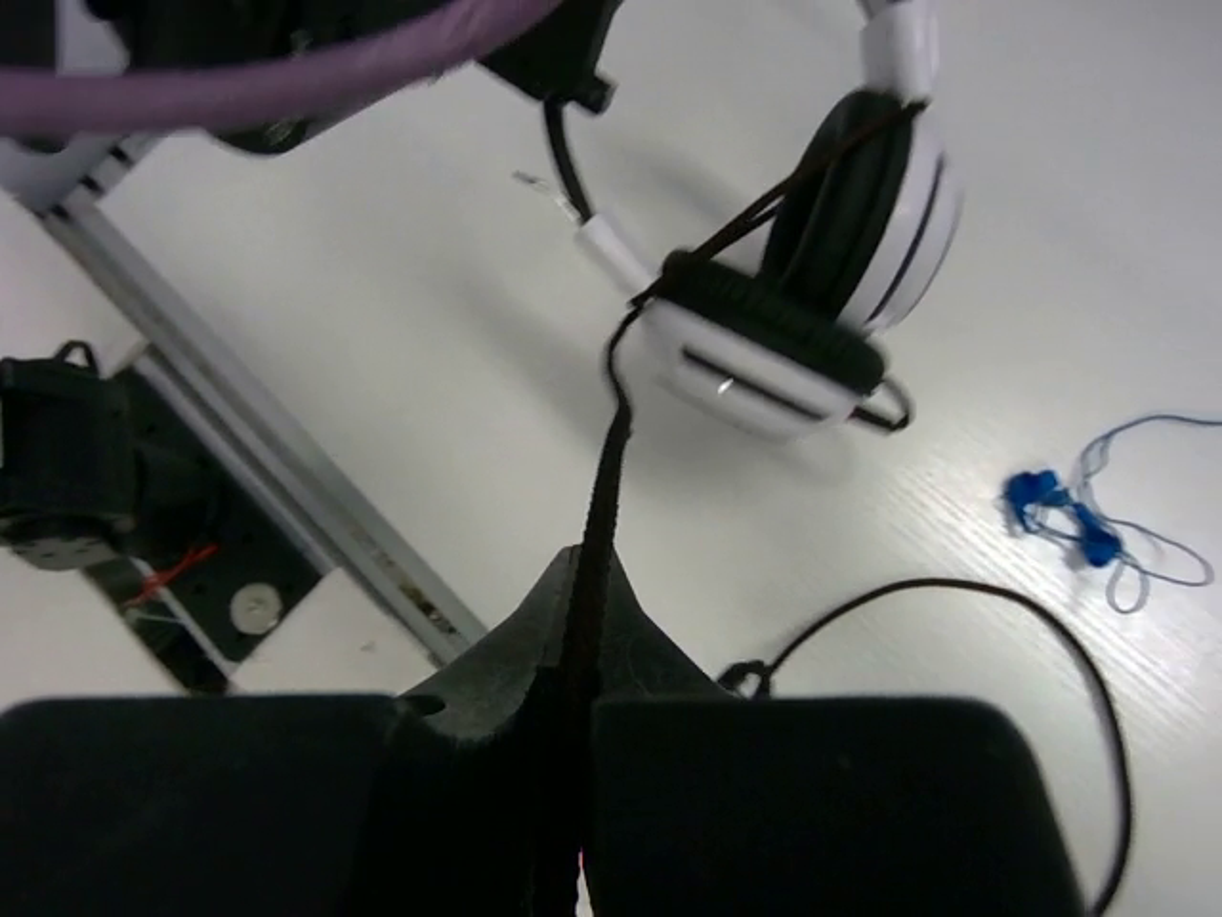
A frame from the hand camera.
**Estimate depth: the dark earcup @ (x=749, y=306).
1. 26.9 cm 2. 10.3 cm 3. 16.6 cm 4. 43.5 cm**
1. 26.9 cm

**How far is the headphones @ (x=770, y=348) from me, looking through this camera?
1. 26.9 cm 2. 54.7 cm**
1. 26.9 cm

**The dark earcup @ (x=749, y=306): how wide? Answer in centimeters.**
2.1 cm.

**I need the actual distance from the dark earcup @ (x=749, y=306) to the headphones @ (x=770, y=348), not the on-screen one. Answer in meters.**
0.017 m.

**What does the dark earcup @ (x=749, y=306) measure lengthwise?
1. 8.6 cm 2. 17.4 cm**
1. 8.6 cm

